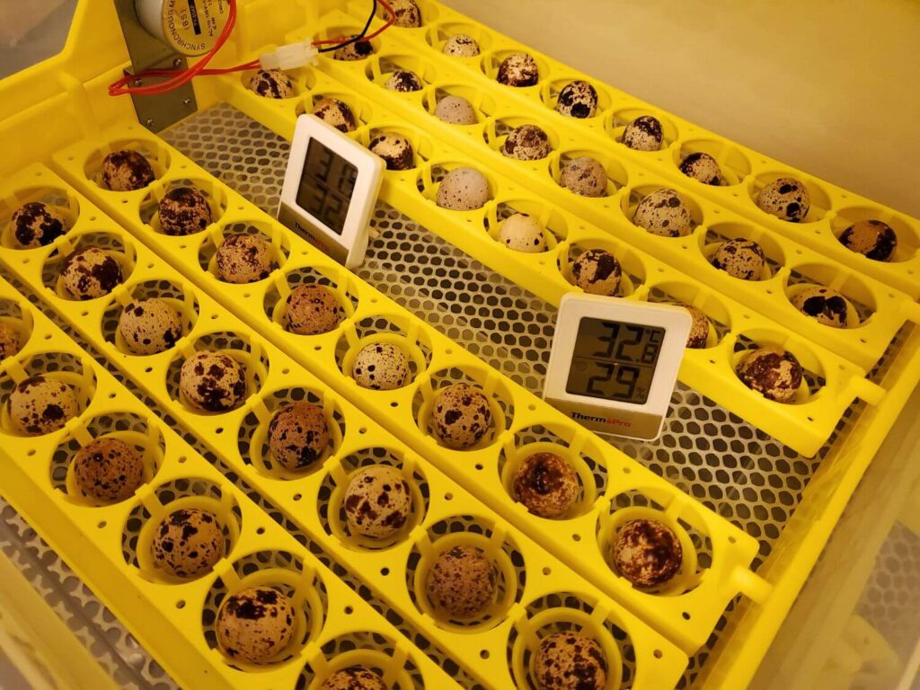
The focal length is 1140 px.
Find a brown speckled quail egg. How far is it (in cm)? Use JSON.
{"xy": [255, 624], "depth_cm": 37.7}
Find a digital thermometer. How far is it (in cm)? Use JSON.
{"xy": [616, 363], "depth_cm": 43.1}
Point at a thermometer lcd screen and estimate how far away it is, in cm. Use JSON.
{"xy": [614, 360], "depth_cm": 43.1}
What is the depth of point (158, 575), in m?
0.401
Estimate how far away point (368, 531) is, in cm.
40.8
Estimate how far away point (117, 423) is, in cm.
44.6
